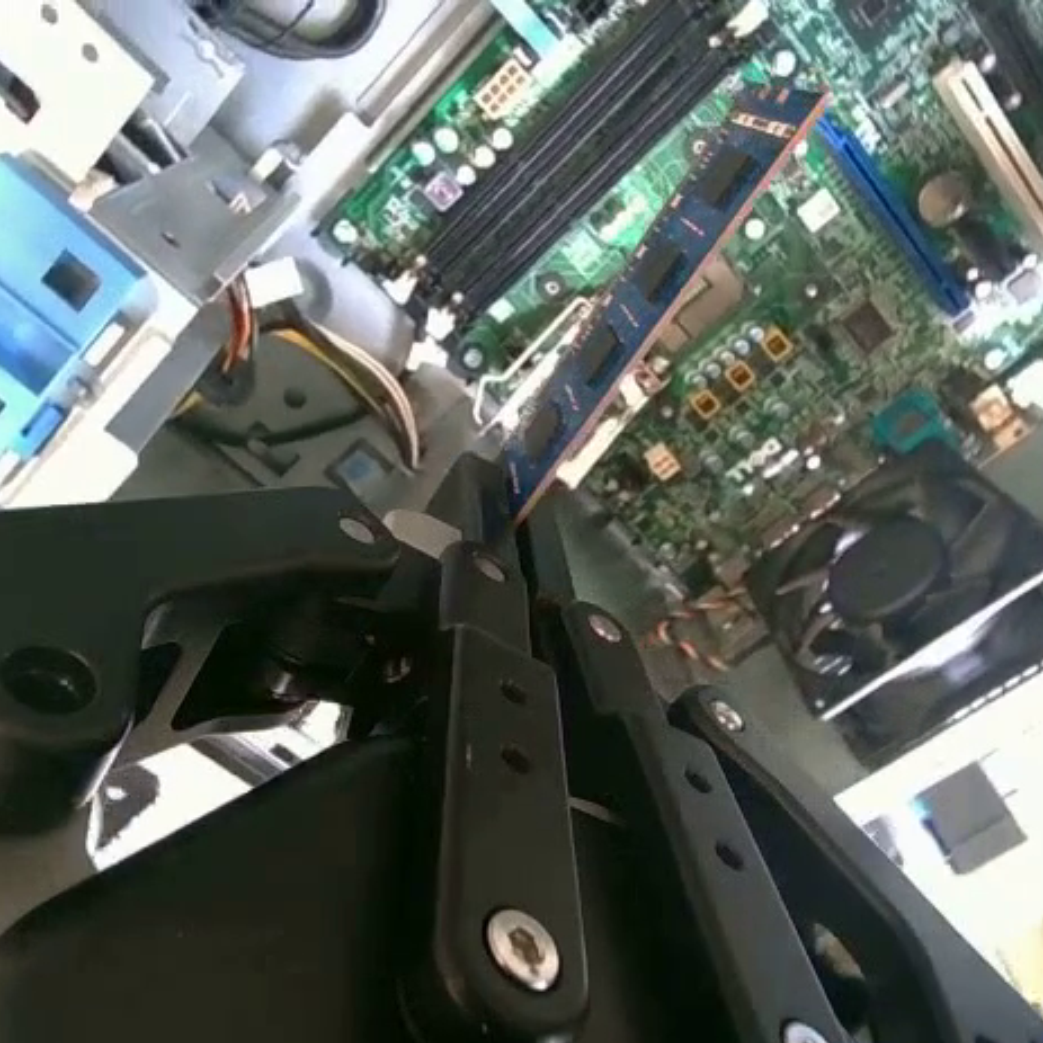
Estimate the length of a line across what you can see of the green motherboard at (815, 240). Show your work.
Real size ≈ 18.5 cm
Edge pixels: (687, 117), (1020, 436)
Size in the image = sqrt((1020 - 687)^2 + (436 - 117)^2) = 461 px
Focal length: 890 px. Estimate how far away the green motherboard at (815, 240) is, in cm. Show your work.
Distance = focal length * real size / size in the image = 890 * 18.5 / 461 = 35.7 cm
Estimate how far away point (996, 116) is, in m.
0.318
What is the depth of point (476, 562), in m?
0.116
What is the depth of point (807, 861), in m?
0.095
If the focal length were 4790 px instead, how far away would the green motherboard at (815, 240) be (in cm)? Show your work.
Distance = focal length * real size / size in the image = 4790 * 18.5 / 461 = 192.2 cm
